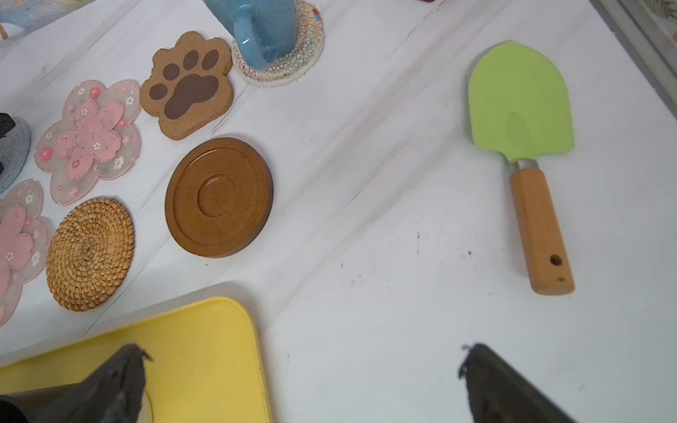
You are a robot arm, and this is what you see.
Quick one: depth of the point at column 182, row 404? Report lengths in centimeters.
27.1 centimeters.

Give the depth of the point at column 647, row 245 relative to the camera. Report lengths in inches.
9.8 inches.

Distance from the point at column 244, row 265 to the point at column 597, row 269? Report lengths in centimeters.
26.3 centimeters.

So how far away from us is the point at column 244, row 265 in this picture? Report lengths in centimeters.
29.0 centimeters.

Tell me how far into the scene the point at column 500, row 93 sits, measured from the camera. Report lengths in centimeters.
27.9 centimeters.

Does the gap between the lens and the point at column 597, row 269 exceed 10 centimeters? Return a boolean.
True

